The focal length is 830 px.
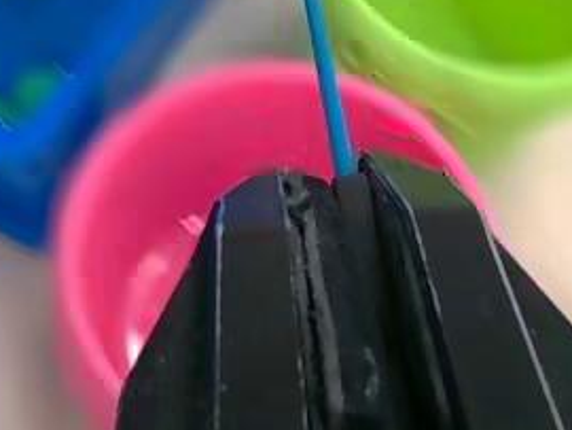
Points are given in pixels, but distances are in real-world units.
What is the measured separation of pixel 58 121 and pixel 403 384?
180mm

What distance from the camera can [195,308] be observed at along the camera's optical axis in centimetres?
6.7

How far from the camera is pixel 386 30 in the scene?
0.793 feet

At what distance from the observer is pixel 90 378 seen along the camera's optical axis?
0.219 metres

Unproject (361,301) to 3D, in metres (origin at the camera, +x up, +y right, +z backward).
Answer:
(-0.007, 0.006, -0.071)

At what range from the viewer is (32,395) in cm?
25.6

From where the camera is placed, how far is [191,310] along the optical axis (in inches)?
2.64

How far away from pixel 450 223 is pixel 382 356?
0.013 meters

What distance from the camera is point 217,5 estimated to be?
1.039 feet

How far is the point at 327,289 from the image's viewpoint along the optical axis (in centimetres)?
7.0

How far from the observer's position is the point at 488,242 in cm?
7.0

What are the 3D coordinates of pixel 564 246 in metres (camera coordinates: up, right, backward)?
(-0.011, 0.102, -0.307)

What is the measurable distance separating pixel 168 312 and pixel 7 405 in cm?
20.6

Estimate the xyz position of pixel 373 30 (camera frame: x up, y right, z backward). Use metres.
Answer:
(0.054, 0.026, -0.241)

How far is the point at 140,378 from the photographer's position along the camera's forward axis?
0.210 feet
